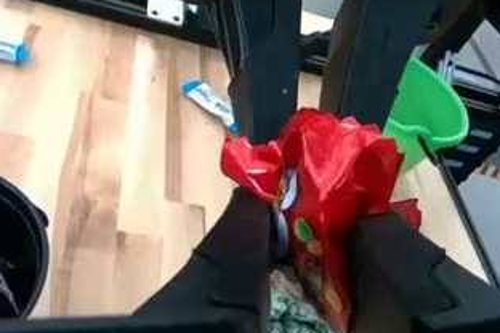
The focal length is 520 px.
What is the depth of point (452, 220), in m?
0.683
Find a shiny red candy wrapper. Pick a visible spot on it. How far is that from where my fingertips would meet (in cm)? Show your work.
Where the fingertips would meet: at (306, 213), depth ≈ 11.0 cm
Shiny red candy wrapper: at (322, 172), depth ≈ 9.5 cm
Ahead = object depth - fingertip depth = 9.5 - 11.0 = -1.5 cm
Right of the fingertips ≈ 0.2 cm
Down from the fingertips ≈ -1.0 cm
Distance = √(ahead² + right² + down²) = √((-1.5)² + 0.2² + (-1.0)²) = 1.8 cm
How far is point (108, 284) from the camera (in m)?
0.444
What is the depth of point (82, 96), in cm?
58.3
